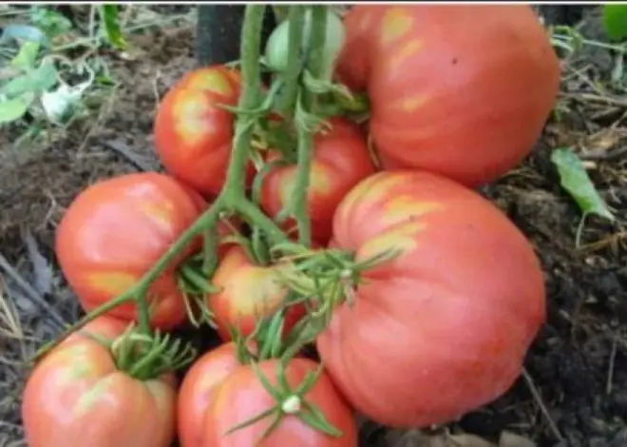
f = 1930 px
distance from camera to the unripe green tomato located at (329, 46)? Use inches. 34.0
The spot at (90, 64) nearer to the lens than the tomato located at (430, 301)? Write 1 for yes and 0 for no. 0
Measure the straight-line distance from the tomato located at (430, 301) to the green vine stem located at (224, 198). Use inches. 4.9
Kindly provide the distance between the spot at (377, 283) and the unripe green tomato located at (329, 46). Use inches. 4.3
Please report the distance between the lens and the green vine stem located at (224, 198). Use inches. 35.4
